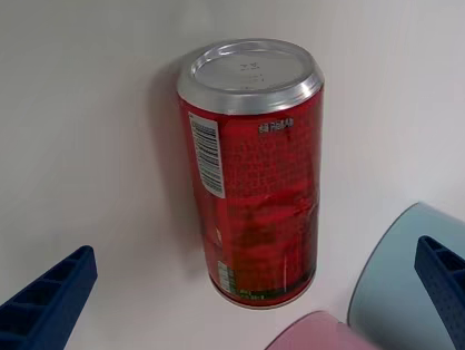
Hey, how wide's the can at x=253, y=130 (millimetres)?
Best guess: 48mm.
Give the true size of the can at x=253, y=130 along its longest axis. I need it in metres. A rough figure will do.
Roughly 0.11m at its longest.
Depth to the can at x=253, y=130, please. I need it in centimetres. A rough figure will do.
The camera is 14cm from the can at x=253, y=130.
